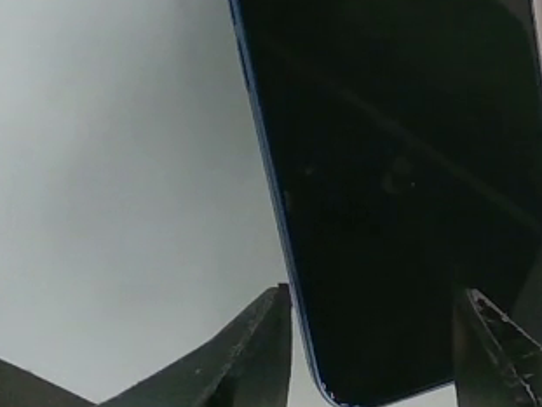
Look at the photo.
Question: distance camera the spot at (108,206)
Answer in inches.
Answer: 6.8in

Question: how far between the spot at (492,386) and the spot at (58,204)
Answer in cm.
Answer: 11.6cm

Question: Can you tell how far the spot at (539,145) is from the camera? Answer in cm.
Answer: 16.0cm

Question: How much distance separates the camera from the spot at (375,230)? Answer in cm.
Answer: 15.9cm

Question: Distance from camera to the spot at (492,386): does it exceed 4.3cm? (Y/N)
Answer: Y

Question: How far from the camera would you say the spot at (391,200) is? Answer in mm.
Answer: 158mm

